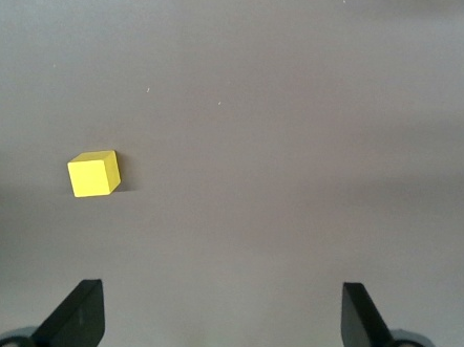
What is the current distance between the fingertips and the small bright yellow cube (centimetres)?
42.5 cm
